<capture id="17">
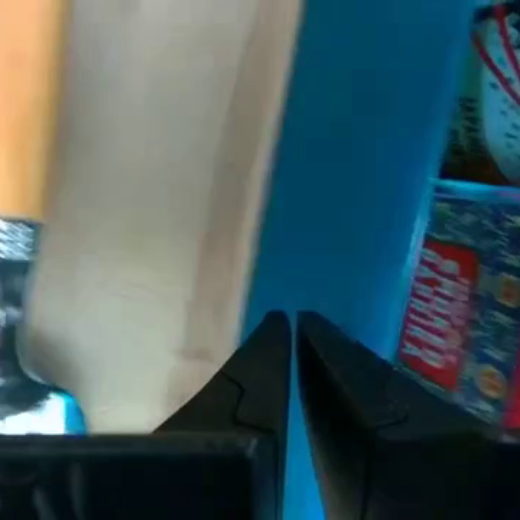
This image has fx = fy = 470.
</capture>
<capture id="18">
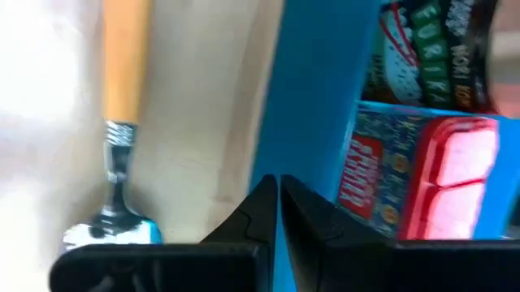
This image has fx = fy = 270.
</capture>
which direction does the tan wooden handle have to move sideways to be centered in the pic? right
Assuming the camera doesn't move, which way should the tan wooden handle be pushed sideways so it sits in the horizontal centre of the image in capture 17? right
